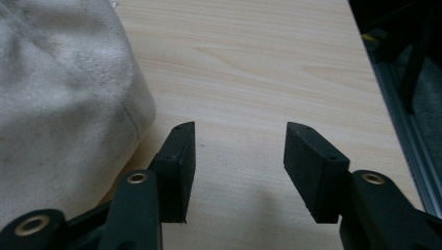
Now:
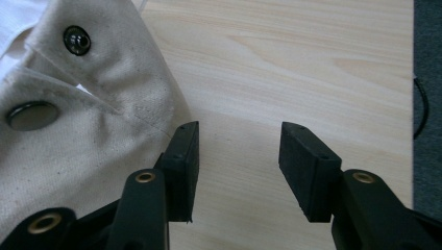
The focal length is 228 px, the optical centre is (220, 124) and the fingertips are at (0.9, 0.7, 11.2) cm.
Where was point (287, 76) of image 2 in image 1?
[260, 81]
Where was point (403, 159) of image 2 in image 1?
[395, 154]
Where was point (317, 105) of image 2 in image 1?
[296, 106]
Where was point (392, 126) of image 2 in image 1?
[373, 122]
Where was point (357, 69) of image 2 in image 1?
[325, 74]
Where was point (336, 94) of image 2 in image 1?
[312, 95]
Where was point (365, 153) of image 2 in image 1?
[355, 150]
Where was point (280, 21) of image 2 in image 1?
[245, 36]
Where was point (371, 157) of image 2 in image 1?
[363, 154]
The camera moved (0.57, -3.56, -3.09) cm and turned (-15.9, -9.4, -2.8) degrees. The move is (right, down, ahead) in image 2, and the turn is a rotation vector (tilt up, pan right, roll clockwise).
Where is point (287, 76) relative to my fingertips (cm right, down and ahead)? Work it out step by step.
In image 1: (260, 81)
Lens distortion: small
With the camera's turn undone = (260, 81) rotated by (15.9, 9.4, 2.8) degrees = (311, 9)
Disparity in y = 9 - 76 = -67 px
Pixels from centre = 9 - 124 = -115 px
Depth = (focal length * move down - pixels from centre * move ahead) / disparity = (228 * (-3.56) - (-115) * (-3.09)) / (-67) = (-811.68 - 355.35) / (-67) = -1167.03 / (-67) = 17.4 cm
Right of the camera = (x - centre x) * depth / focal length = (287 - 220) * 17.4 / 228 = 5.1 cm
Down from the camera = (y - centre y) * depth / focal length = (76 - 124) * 17.4 / 228 = -3.7 cm
From the fingertips = (right, down, depth) - fingertips = (5.1, -3.7, 17.4) - (0.9, 0.7, 11.2) = (4.2, -4.4, 6.2) cm
Would the fingertips close on that exact spot? no
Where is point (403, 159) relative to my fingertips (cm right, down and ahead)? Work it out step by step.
In image 1: (395, 154)
Lens distortion: small
With the camera's turn undone = (395, 154) rotated by (15.9, 9.4, 2.8) degrees = (462, 101)
Disparity in x = 462 - 403 = 59 px
Pixels from centre = 462 - 220 = 242 px
Depth = (focal length * move right - pixels from centre * move ahead) / disparity = (228 * 0.57 - 242 * (-3.09)) / 59 = (129.96 - (-747.78)) / 59 = 877.74 / 59 = 14.9 cm
Right of the camera ≈ 12.2 cm
Down from the camera ≈ 2.3 cm
From the fingertips = (right, down, depth) - fingertips = (12.2, 2.3, 14.9) - (0.9, 0.7, 11.2) = (11.3, 1.6, 3.7) cm
Would the fingertips close on that exact spot? no
